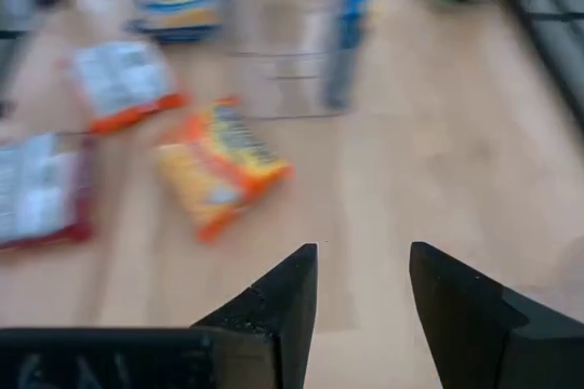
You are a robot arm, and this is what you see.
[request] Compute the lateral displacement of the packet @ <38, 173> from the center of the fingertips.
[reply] Roughly 29.9cm to the left for the packet @ <38, 173>.
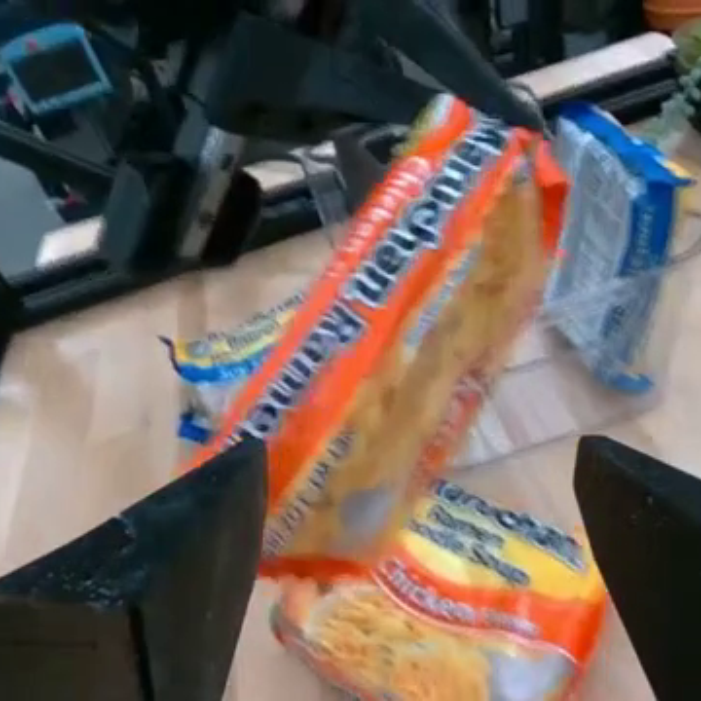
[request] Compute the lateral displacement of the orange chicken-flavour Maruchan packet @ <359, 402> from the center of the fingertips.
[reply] Roughly 1.1cm to the left for the orange chicken-flavour Maruchan packet @ <359, 402>.
